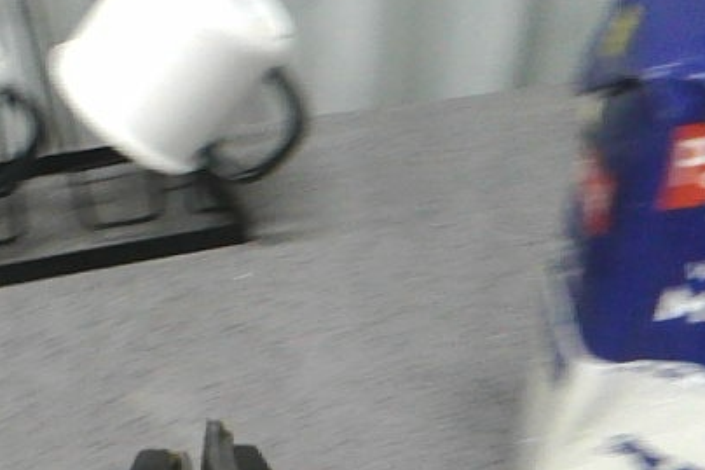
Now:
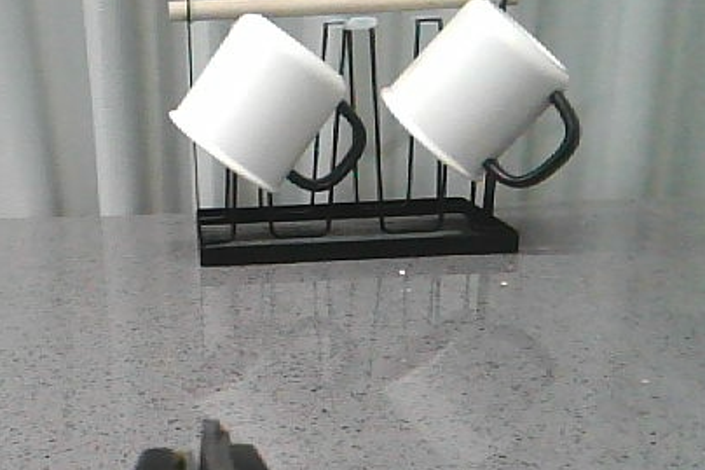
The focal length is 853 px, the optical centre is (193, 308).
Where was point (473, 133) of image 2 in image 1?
[177, 123]
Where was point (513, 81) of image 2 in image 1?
[218, 65]
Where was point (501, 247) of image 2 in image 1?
[227, 234]
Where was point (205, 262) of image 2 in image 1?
out of view
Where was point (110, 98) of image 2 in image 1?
out of view
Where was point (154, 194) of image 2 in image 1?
out of view
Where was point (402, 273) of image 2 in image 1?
[112, 303]
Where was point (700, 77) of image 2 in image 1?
out of view
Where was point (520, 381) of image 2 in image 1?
out of view
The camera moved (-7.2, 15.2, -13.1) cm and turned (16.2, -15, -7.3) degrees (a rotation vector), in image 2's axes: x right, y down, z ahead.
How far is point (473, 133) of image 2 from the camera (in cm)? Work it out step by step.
Same point in image 1: (177, 123)
Lens distortion: small
Corrected for the turn = (177, 123) rotated by (-16.2, 15, 7.3) degrees = (412, 380)
Disparity in y = 380 - 133 = 247 px
Pixels from centre = 380 - 308 = 72 px
Depth = (focal length * move down - pixels from centre * move ahead) / disparity = (853 * 15.2 - 72 * (-13.1)) / 247 = (12965.6 - (-943.2)) / 247 = 13908.8 / 247 = 56.3 cm
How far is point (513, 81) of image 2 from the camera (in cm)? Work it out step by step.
Same point in image 1: (218, 65)
Lens distortion: small
Corrected for the turn = (218, 65) rotated by (-16.2, 15, 7.3) degrees = (460, 328)
Disparity in y = 328 - 81 = 247 px
Pixels from centre = 328 - 308 = 20 px
Depth = (focal length * move down - pixels from centre * move ahead) / disparity = (853 * 15.2 - 20 * (-13.1)) / 247 = (12965.6 - (-262)) / 247 = 13227.6 / 247 = 53.6 cm
